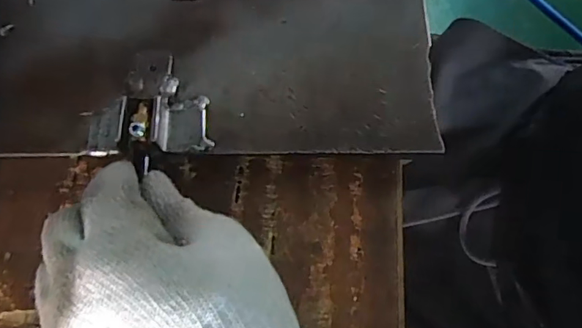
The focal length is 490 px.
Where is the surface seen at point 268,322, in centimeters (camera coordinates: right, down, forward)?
(-0.9, 6.4, 19.7)

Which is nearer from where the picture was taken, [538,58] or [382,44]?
[382,44]

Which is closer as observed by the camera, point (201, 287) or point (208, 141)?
point (201, 287)

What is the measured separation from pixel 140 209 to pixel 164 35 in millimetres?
129

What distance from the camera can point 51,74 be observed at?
290mm

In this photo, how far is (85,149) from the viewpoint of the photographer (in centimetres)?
27.1

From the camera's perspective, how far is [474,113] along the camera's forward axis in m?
0.47

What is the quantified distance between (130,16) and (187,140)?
94 mm

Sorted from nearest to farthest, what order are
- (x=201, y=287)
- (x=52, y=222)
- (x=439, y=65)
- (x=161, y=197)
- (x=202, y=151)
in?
(x=201, y=287), (x=52, y=222), (x=161, y=197), (x=202, y=151), (x=439, y=65)

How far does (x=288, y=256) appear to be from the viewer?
0.884ft

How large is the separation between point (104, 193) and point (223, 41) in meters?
0.13

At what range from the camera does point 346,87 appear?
0.28m

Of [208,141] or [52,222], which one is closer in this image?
[52,222]

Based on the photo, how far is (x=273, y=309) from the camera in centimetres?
20.4

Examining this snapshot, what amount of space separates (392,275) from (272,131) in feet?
0.34

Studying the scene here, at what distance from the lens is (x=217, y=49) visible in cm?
29.4

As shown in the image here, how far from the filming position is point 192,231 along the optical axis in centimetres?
22.3

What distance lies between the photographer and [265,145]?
10.75 inches

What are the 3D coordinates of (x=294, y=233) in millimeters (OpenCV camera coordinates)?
(2, 39, 274)

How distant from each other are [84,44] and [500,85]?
36.4 centimetres

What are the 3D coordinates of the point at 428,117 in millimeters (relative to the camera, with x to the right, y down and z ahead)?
(77, -26, 276)

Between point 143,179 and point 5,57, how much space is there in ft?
0.41

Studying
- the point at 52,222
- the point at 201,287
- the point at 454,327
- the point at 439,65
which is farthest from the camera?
the point at 439,65
